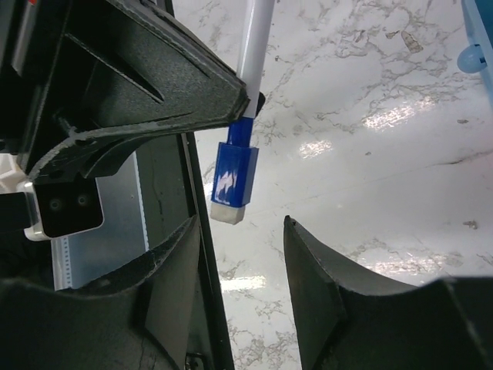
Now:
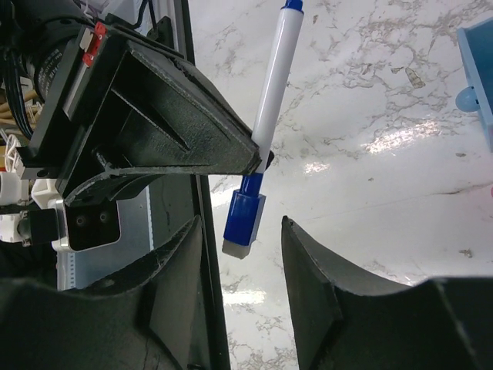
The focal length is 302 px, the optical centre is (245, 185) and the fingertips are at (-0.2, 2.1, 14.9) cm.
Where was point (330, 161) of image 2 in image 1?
[324, 137]
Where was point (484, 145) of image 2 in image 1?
[487, 109]
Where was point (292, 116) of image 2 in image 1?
[283, 92]
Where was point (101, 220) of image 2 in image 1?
[80, 203]
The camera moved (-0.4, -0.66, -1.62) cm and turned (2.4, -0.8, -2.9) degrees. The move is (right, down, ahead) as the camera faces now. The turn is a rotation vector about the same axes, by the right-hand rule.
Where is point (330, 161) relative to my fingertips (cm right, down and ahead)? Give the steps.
Same point in image 1: (324, 137)
Lens distortion: small
With the camera's turn undone = (324, 137) rotated by (-2.4, 0.8, 2.9) degrees = (330, 154)
Shift in y = 154 − 161 = -7 px, too small to triangulate
Depth ≈ 34.0 cm
Right of the camera = (x − centre x) × depth ÷ focal length = (330 − 245) × 34.0 ÷ 302 = 9.6 cm
Down from the camera = (y − centre y) × depth ÷ focal length = (161 − 185) × 34.0 ÷ 302 = -2.7 cm
From the fingertips = (right, down, depth) − fingertips = (9.6, -2.7, 34.0) − (-0.2, 2.1, 14.9) = (9.8, -4.8, 19.1) cm
Would the fingertips close on that exact spot? no
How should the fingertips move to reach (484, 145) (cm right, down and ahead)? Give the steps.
Same point in image 1: (487, 109)
Lens distortion: small
With the camera's turn undone = (487, 109) rotated by (-2.4, 0.8, 2.9) degrees = (495, 134)
Shift in x = 495 − 484 = 11 px
Pixels from centre = 495 − 245 = 250 px
Depth = (focal length × move right − pixels from centre × move ahead) ÷ shift = (302 × (-0.4) − 250 × (-1.62)) ÷ 11 = (-120.8 − (-405)) ÷ 11 = 284.2 ÷ 11 = 25.8 cm
Right of the camera ≈ 20.7 cm
Down from the camera ≈ -3.5 cm
From the fingertips = (right, down, depth) − fingertips = (20.7, -3.5, 25.8) − (-0.2, 2.1, 14.9) = (20.9, -5.6, 10.9) cm
Would the fingertips close on that exact spot? no
